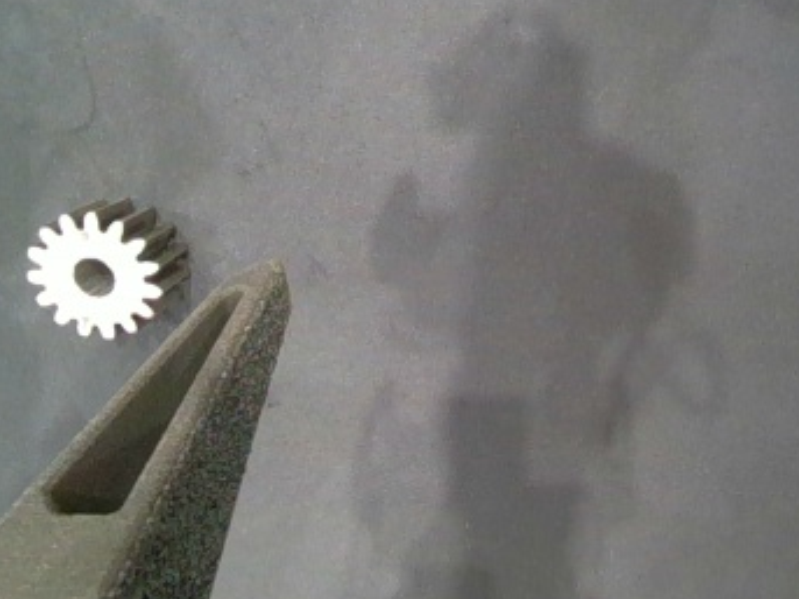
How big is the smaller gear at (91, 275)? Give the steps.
Real size ≈ 5.1 cm
Edge pixels: (56, 308), (157, 218)
Size in pixels = √((157 - 56)² + (308 - 218)²) = 135 px
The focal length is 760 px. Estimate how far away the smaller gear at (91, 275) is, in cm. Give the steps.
Distance = focal length × real size / size in pixels = 760 × 5.1 / 135 = 28.7 cm
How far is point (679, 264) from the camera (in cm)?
31.7
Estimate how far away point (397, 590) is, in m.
0.372
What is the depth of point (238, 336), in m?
0.105
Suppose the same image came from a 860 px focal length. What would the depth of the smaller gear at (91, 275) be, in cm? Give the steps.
Distance = focal length × real size / size in pixels = 860 × 5.1 / 135 = 32.5 cm
